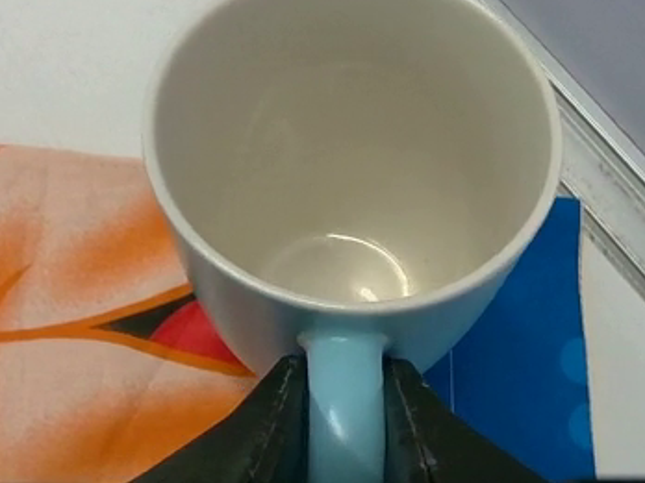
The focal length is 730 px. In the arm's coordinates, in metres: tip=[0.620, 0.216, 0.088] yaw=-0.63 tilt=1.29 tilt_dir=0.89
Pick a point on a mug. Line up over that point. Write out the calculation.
Mug: pixel (349, 161)
Spot straight below the gripper: (342, 371)
Gap right in the picture ≈ 0.004 m
Gap up in the picture ≈ 0.062 m
Picture right, in the arm's axes = (cos(yaw), sin(yaw)) = (cos(-0.63), sin(-0.63)) = (0.808, -0.589)
Picture up, in the arm's axes = (-sin(yaw), cos(yaw)) = (0.589, 0.808)
Move = gap right × picture right + gap up × picture up = 0.004 × (0.808, -0.589) + 0.062 × (0.589, 0.808) = (0.040, 0.048) m
New position = tip + move = (0.620, 0.216) + (0.040, 0.048) = (0.660, 0.264) m
Length of the move = √(0.040² + 0.048²) = 0.062 m
Lined up already (within 0.02 m)? 0.062 ≥ 0.02, so no
